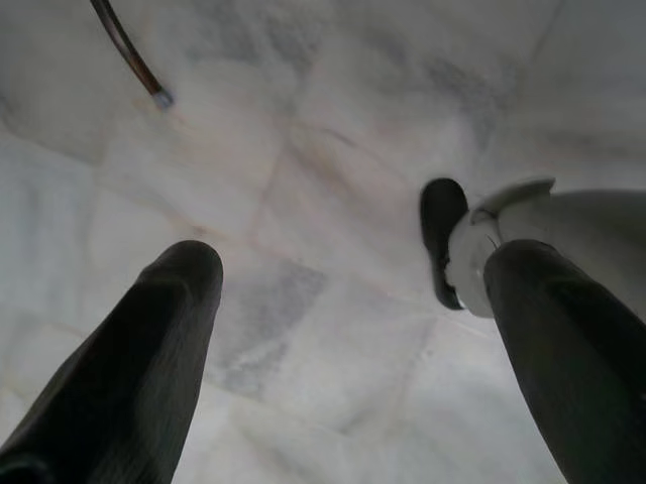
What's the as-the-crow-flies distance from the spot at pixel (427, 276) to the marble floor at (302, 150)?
approx. 10.1 inches
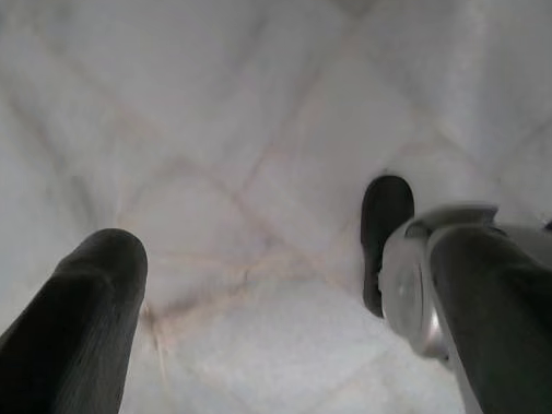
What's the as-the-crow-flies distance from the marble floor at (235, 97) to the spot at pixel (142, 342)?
approx. 14.2 inches
